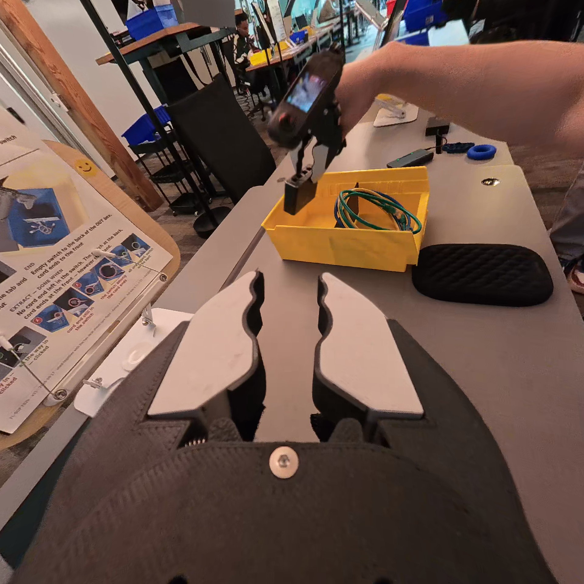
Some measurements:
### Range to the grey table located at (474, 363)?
328 millimeters

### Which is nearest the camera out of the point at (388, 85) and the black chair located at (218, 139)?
The point at (388, 85)

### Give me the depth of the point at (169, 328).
510 millimeters

